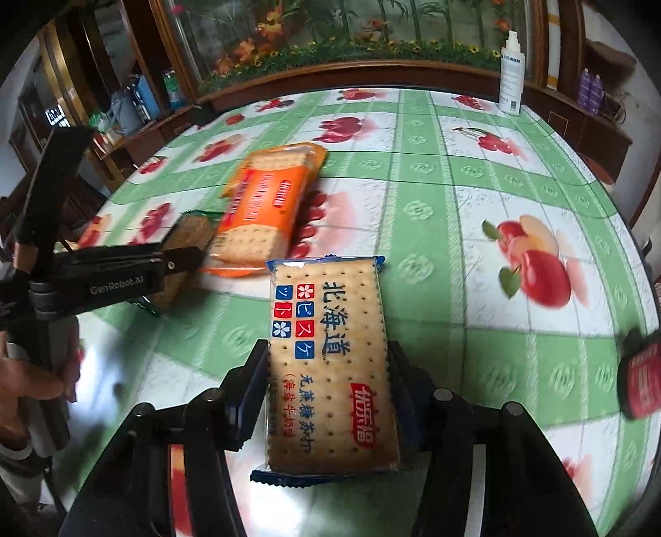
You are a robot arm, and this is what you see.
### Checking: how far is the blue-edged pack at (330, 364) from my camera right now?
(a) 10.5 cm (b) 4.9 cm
a

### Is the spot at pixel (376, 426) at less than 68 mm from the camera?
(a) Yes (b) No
b

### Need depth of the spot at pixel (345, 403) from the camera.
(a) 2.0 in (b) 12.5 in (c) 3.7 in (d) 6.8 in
c

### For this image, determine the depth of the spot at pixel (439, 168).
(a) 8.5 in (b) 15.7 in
a

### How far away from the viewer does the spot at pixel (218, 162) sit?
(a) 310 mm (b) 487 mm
a

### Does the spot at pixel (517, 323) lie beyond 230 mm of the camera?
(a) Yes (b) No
b

